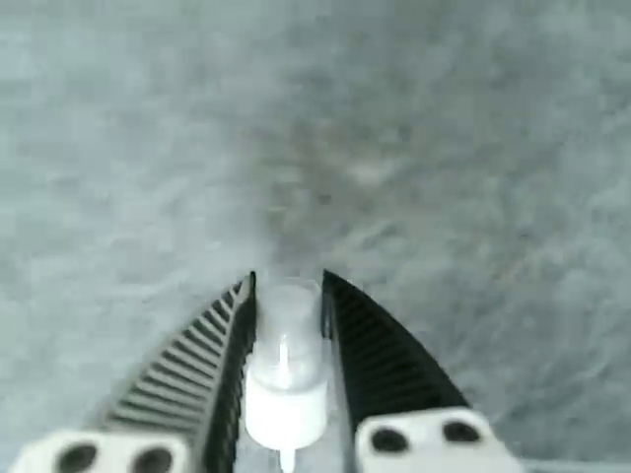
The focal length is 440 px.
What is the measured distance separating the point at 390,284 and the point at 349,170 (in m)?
0.037

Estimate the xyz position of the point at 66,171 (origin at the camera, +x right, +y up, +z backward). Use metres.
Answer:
(-0.072, 0.020, -0.130)

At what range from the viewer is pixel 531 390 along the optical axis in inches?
5.76

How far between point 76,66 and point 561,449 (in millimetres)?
194

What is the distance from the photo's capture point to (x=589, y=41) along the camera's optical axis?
11.8cm

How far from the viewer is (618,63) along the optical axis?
4.71 inches

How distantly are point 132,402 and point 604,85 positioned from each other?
14.0cm

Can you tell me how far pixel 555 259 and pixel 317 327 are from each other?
2.92 inches

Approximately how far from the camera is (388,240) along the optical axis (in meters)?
0.133

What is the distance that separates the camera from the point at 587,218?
5.15 inches

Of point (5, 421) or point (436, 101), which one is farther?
point (5, 421)

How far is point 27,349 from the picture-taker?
14.6 centimetres

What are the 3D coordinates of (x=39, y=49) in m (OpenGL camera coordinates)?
(-0.075, 0.053, -0.122)

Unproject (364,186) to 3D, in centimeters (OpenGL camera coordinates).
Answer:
(1.4, 1.6, -12.9)

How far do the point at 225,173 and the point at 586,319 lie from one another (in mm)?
119

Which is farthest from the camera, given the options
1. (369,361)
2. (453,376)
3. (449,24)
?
(453,376)

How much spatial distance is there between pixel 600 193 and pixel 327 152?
0.262ft

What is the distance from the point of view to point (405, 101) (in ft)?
0.403

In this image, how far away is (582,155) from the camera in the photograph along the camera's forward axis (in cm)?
12.6

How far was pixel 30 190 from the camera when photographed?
132 mm

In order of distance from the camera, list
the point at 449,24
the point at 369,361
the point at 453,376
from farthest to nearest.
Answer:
the point at 453,376
the point at 449,24
the point at 369,361

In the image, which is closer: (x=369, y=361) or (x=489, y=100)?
(x=369, y=361)
